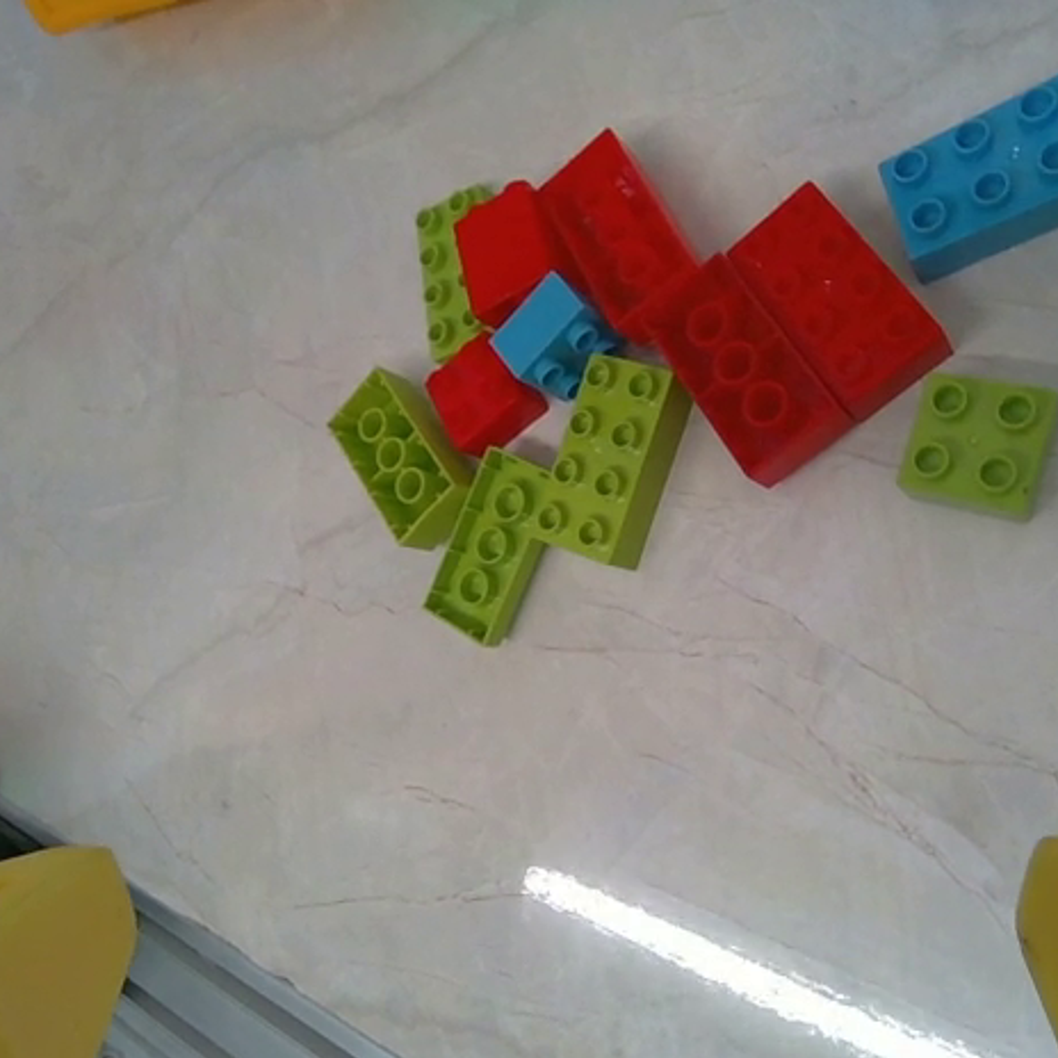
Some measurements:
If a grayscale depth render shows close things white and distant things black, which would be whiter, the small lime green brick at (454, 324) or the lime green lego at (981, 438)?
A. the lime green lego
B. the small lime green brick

A.

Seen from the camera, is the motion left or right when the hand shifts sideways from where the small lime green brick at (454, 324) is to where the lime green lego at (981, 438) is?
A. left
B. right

B.

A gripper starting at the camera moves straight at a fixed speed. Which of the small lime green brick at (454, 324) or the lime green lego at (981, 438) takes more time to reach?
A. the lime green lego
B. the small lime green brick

B.

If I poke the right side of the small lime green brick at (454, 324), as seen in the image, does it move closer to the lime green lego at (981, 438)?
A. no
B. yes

A.

